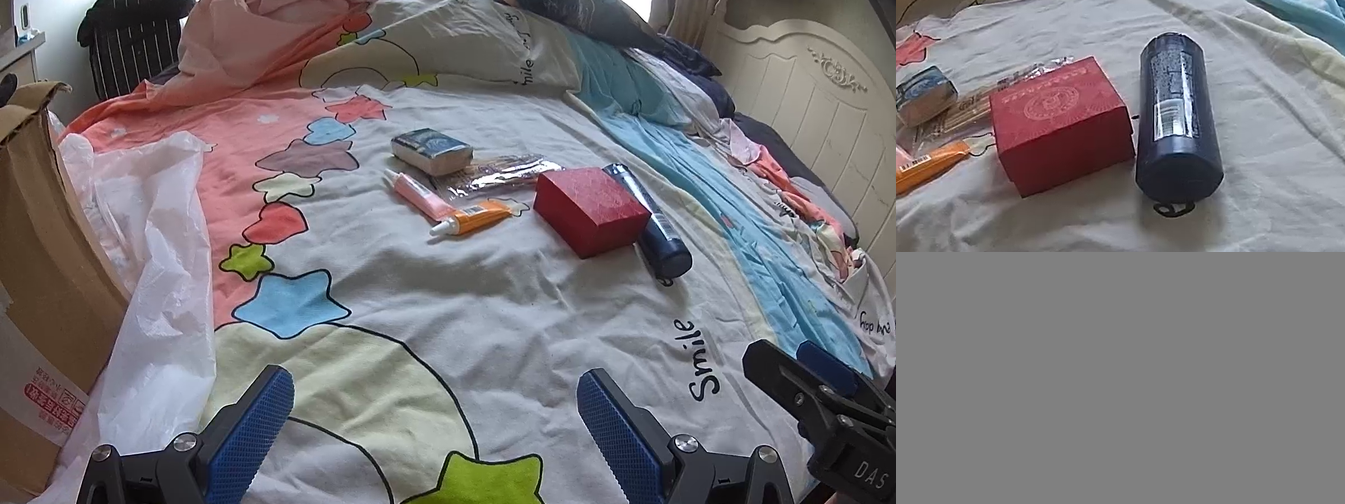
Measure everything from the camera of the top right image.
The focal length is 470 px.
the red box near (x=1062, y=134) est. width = 69 mm
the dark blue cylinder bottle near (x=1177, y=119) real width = 40 mm
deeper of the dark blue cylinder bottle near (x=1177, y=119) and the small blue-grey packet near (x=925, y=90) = the small blue-grey packet
